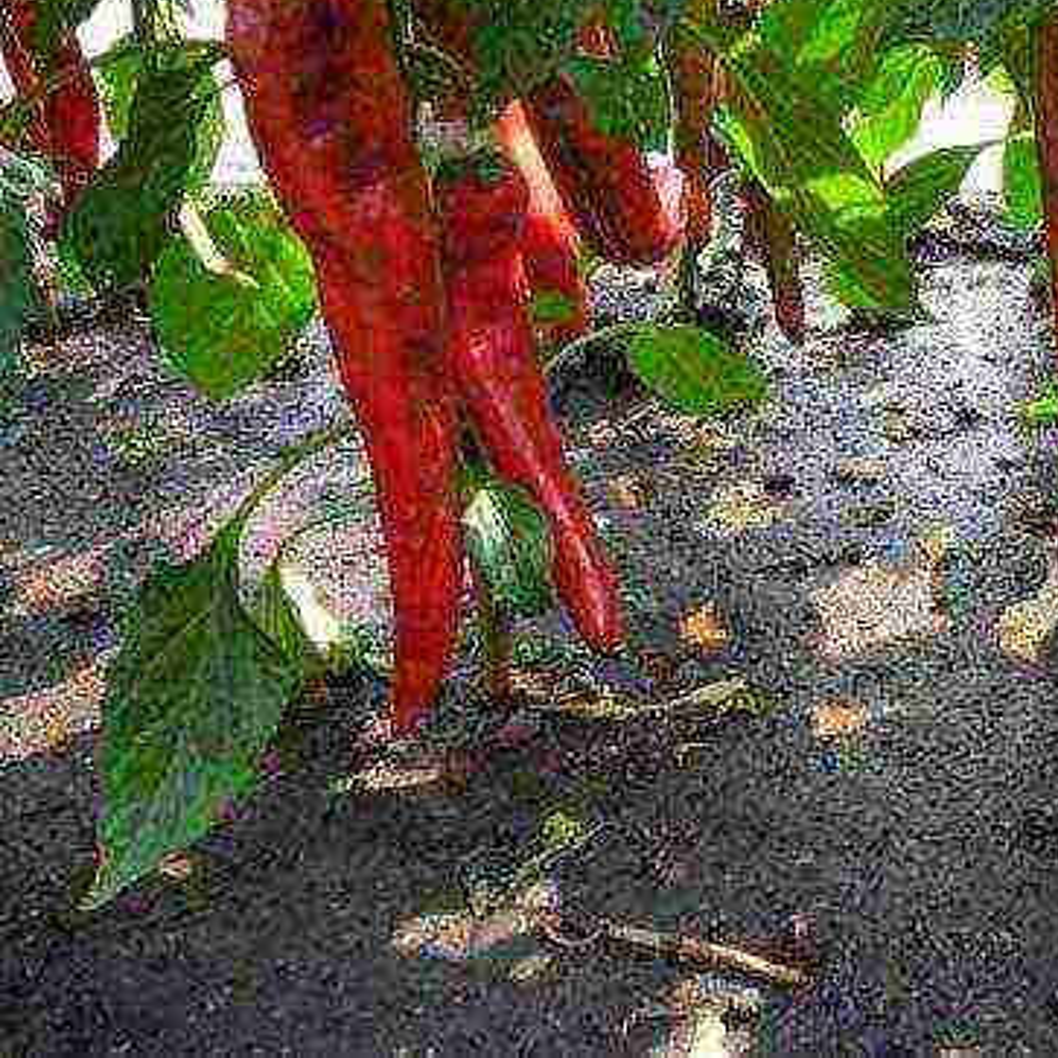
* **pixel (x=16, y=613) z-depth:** 1.033 m
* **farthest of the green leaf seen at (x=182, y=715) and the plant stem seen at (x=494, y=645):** the plant stem
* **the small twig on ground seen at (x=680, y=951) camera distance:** 0.840 m
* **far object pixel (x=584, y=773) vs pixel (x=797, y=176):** pixel (x=584, y=773)
